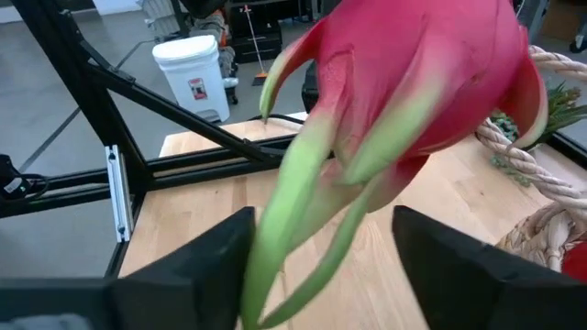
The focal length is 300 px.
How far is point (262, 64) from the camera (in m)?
3.12
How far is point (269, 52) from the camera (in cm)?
318.2
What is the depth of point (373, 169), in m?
0.10
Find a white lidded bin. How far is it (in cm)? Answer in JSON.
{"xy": [191, 74], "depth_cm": 200.8}
